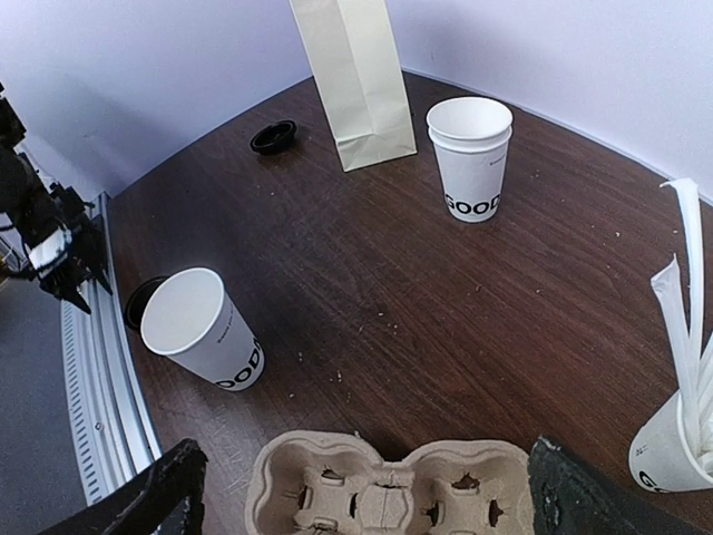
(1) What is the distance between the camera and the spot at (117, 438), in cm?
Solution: 33.8
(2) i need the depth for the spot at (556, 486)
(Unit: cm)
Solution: 7.5
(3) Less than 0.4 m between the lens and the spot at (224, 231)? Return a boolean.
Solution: False
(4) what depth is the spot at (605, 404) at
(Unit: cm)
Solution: 26.6
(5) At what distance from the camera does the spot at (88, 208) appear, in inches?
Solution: 28.3
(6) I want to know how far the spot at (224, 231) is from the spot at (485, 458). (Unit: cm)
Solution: 44.8
